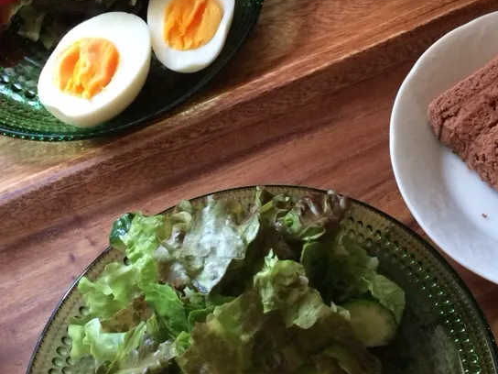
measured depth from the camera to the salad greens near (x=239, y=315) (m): 0.349
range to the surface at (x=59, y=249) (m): 0.428
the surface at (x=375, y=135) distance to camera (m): 0.445
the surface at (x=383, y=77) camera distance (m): 0.461
